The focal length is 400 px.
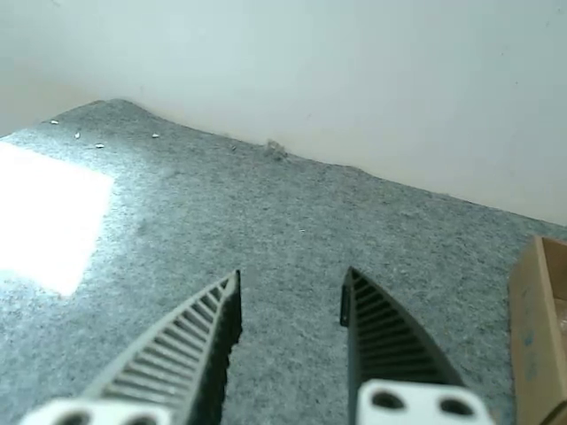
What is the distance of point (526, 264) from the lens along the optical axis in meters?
0.367

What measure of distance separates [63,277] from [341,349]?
240 mm

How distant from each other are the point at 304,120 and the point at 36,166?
1.051ft

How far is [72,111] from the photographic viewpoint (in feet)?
1.748

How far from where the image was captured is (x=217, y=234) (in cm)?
40.8

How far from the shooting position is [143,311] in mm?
329

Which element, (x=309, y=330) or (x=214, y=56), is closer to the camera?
(x=309, y=330)

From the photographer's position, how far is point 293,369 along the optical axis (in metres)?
0.310

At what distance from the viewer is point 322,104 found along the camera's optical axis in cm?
51.2

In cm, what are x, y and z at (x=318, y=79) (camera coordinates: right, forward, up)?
(5.0, 49.3, 16.2)

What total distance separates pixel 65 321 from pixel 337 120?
37.8 cm

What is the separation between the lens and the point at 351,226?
44.7cm

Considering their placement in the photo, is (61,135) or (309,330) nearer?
(309,330)

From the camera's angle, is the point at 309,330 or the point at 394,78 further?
the point at 394,78

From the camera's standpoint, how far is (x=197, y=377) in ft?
0.268

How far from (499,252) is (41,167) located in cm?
51.1

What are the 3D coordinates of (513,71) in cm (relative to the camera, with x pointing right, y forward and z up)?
(24.8, 42.5, 14.8)

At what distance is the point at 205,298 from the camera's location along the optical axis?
10.9 cm

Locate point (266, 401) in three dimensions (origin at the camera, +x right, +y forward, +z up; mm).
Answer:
(-8, 289, -135)

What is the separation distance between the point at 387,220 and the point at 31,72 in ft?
1.843

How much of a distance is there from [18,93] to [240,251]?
0.506 meters
